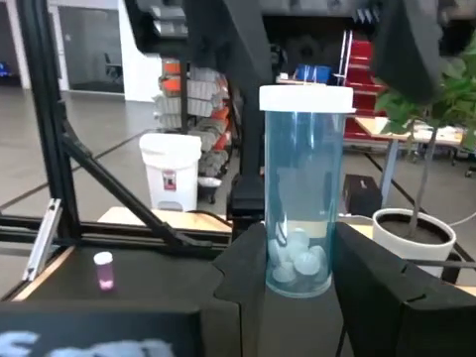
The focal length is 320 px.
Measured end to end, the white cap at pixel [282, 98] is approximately 26 mm.
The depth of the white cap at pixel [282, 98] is 87 mm.
